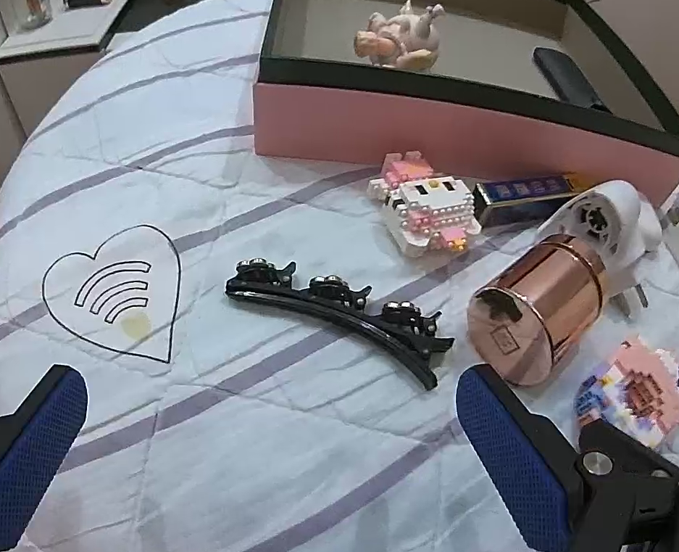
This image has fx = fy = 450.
### Depth ordering question: the point at (x=153, y=190) in front of the point at (x=114, y=365) relative to the camera? Write 1 for yes and 0 for no.
0

### Tell me how far into the scene the point at (x=494, y=54) sits, measured from the camera. [inches]
12.7 inches

### Which object lies further away from the lens, the point at (x=641, y=129) or the point at (x=528, y=336)?
the point at (x=641, y=129)

